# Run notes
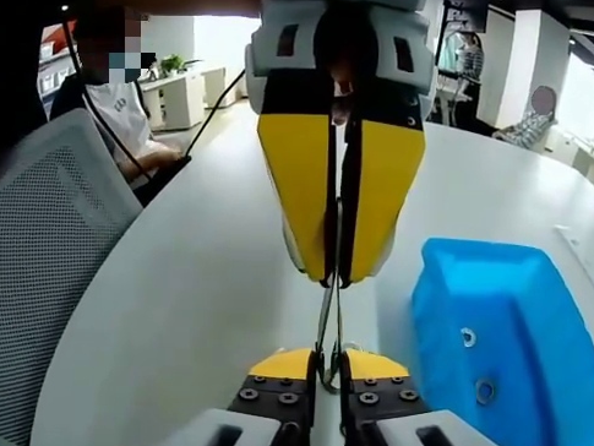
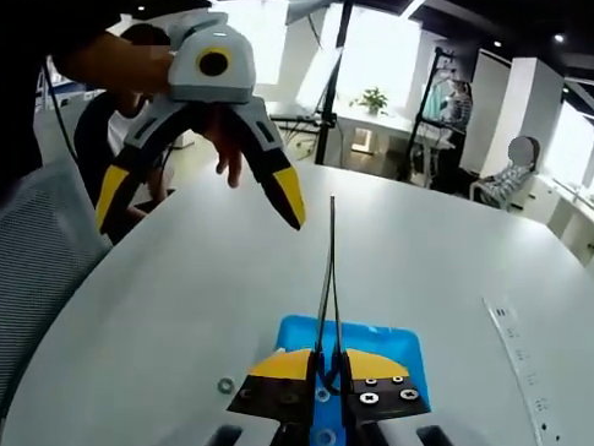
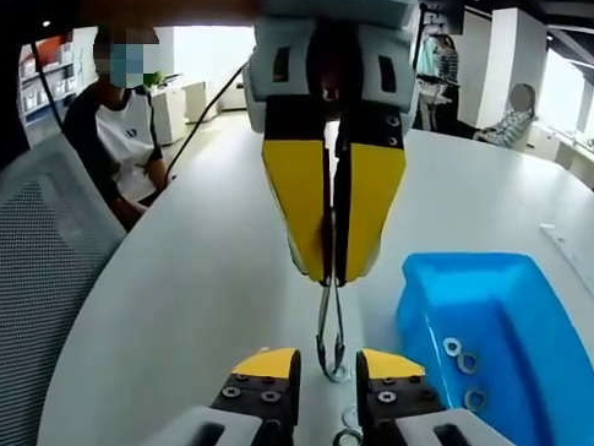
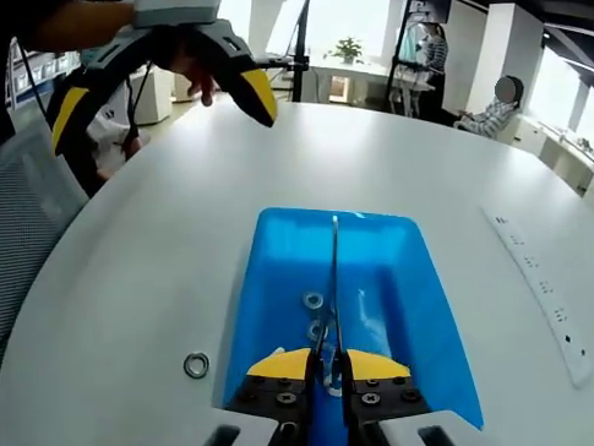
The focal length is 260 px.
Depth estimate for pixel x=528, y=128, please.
194.3 centimeters
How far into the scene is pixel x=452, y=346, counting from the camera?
11.1 centimeters
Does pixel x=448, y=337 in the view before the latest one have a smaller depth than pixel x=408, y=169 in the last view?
yes
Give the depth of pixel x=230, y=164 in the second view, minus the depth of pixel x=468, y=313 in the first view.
10.8 centimeters
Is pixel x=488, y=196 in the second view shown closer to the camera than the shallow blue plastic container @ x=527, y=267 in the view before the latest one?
no
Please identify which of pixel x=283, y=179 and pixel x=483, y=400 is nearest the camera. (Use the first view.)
pixel x=283, y=179
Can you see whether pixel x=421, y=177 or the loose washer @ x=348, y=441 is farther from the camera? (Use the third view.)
pixel x=421, y=177
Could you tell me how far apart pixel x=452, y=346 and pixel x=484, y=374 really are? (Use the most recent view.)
7.5 centimeters
